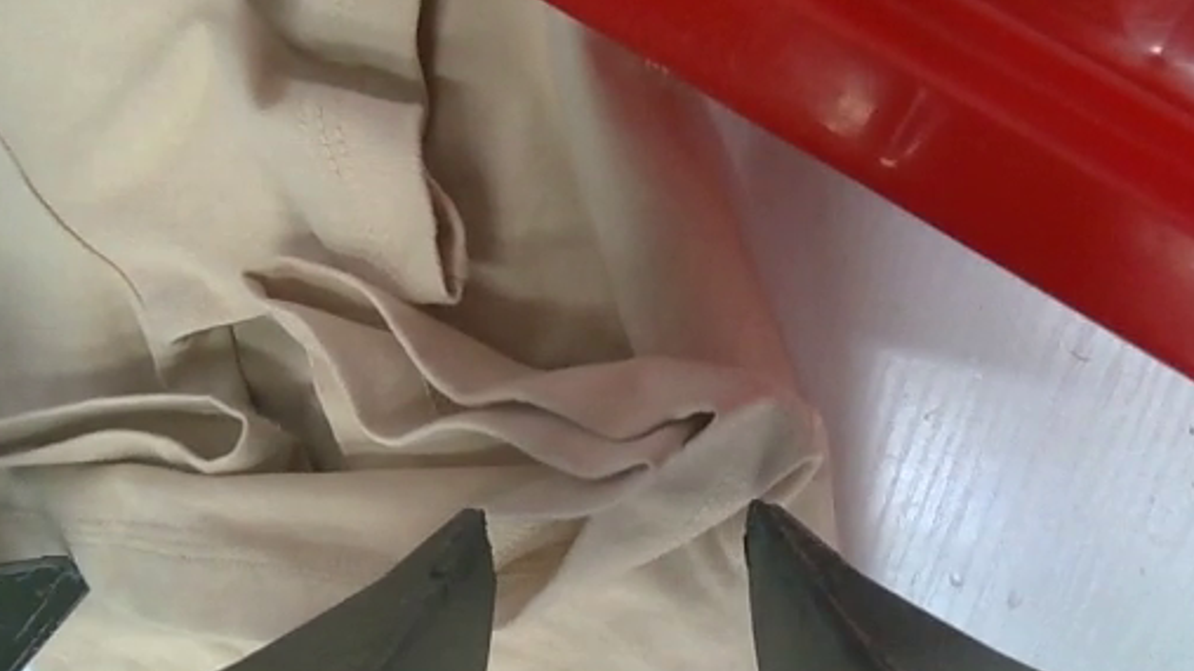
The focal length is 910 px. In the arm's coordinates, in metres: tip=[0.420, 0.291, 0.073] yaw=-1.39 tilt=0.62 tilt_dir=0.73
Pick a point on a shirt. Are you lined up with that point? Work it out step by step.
Shirt: pixel (224, 147)
Going straight down, the gripper lands at: (651, 494)
Offset right in the image ≈ -0.101 m
Offset up in the image ≈ 0.057 m
Image right, in the arm's axes = (cos(yaw), sin(yaw)) = (cos(-1.39), sin(-1.39)) = (0.180, -0.984)
Image up, in the arm's axes = (-sin(yaw), cos(yaw)) = (0.984, 0.180)
Move = offset right × image right + offset up × image up = -0.101 × (0.180, -0.984) + 0.057 × (0.984, 0.180) = (0.038, 0.110) m
Target = tip + move = (0.420, 0.291) + (0.038, 0.110) = (0.458, 0.401) m
Distance to move = √(0.038² + 0.110²) = 0.116 m
Lined up (within 0.02 m)? 0.116 ≥ 0.02, so no
